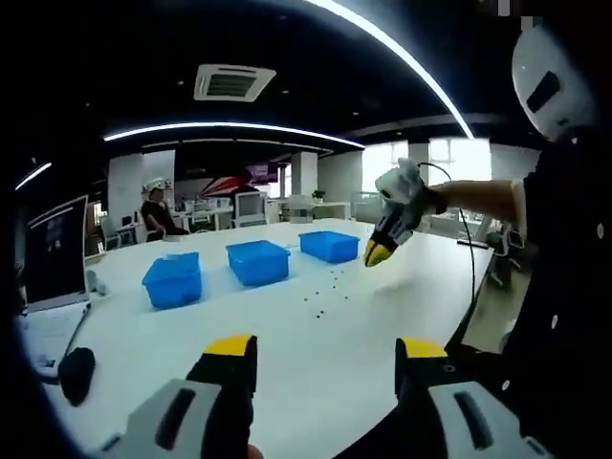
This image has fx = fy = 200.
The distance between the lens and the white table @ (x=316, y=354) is 0.21 m.
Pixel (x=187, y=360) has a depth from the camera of 0.18 m.
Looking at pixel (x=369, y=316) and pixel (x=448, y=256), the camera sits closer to pixel (x=369, y=316).
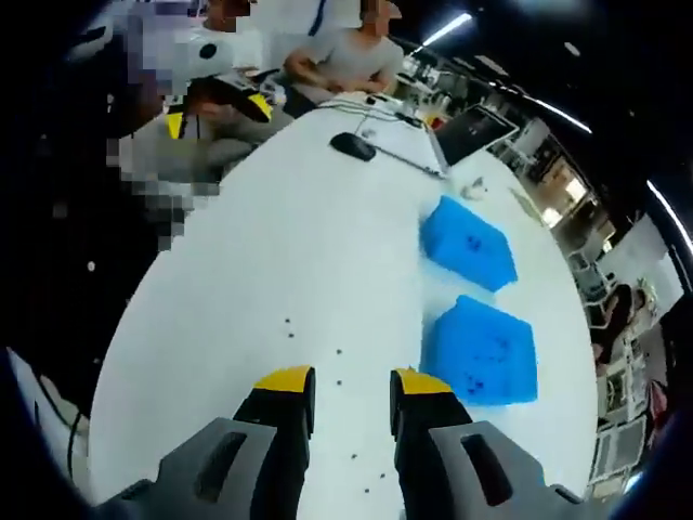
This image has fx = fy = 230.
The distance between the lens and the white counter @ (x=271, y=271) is 0.24 m.
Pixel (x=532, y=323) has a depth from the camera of 0.36 m.
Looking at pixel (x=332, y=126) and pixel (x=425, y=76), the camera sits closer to pixel (x=332, y=126).
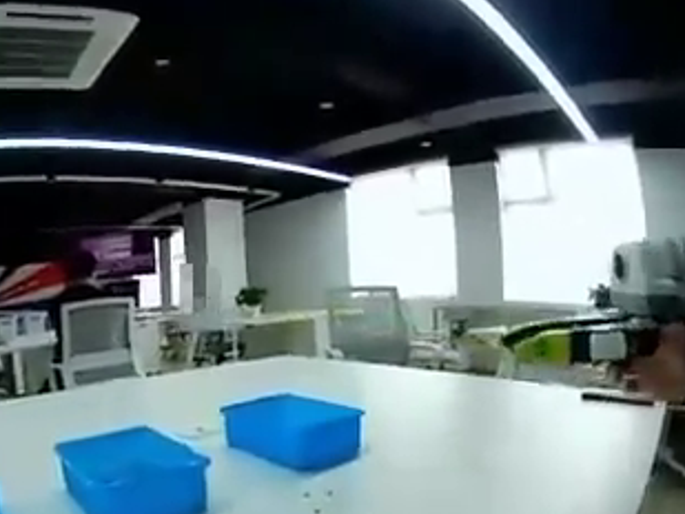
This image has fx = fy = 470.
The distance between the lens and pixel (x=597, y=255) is 4.20 m.
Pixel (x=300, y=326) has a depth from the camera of 4.21 m.
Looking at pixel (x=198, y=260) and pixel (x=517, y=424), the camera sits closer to pixel (x=517, y=424).
